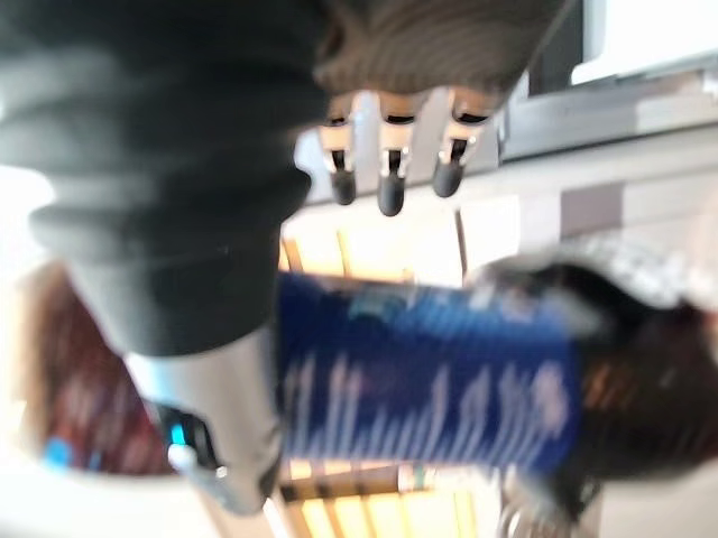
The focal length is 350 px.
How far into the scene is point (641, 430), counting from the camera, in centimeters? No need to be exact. approximately 12 centimeters
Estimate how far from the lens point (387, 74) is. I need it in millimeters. approximately 82 millimeters
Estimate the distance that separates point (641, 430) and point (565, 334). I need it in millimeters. approximately 40 millimeters
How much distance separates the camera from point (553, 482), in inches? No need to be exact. approximately 5 inches
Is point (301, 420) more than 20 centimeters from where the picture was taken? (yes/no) no
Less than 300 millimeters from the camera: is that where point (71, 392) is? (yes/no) yes
